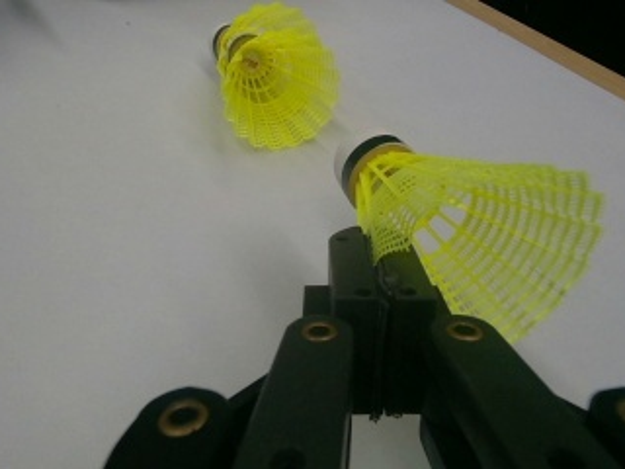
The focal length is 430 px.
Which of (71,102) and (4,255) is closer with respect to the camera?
(4,255)

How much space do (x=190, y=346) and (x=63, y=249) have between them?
7.2 centimetres

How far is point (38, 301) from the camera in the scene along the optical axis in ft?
0.541

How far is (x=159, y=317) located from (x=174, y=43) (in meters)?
0.219

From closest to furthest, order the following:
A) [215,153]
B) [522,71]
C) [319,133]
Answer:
[215,153] < [319,133] < [522,71]

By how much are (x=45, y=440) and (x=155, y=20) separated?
0.295m

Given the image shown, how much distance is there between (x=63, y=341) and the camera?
156 millimetres

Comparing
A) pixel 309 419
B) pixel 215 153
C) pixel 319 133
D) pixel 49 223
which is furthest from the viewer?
pixel 319 133

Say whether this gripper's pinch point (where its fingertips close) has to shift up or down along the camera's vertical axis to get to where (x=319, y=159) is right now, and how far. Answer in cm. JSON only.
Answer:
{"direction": "up", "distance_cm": 4.9}

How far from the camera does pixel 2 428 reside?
0.445 ft

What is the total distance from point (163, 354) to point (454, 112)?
0.237 metres

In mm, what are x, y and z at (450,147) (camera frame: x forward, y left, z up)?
(260, -85, 54)

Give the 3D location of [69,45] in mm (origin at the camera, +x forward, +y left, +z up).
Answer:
(286, 161, 125)

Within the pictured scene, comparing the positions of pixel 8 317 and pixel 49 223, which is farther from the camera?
pixel 49 223

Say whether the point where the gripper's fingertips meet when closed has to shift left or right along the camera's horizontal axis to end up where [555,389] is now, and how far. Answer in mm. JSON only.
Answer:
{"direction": "right", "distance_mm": 83}

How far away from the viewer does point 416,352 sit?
79 mm

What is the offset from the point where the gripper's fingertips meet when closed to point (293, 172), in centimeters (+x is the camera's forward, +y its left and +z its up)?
(11.7, 2.3, 3.9)

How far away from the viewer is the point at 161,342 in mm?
159

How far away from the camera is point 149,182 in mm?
212

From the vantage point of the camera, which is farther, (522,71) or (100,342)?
(522,71)

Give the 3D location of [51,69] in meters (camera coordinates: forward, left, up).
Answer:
(0.266, 0.160, 0.102)

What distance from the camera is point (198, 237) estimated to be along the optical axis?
19.3 cm

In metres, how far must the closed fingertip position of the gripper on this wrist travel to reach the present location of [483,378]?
0.055

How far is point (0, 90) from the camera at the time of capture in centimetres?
24.7

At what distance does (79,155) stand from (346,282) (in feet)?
0.625

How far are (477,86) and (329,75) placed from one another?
139 mm

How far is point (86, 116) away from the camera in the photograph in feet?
0.787
